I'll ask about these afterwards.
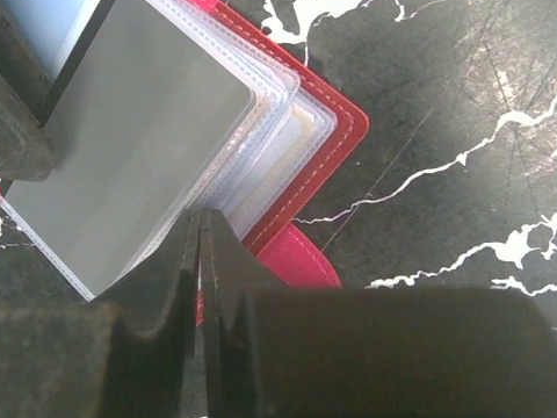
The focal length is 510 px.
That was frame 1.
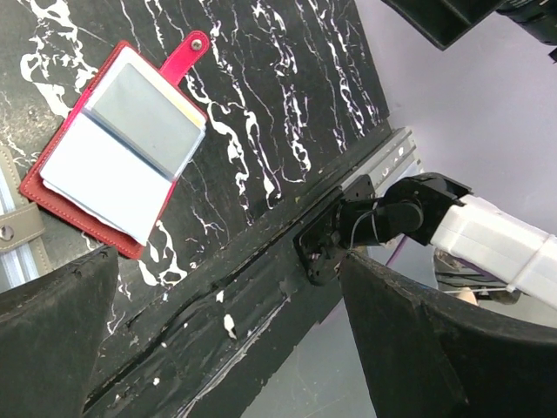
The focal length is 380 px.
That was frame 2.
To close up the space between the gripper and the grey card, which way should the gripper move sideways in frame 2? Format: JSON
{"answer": "left"}

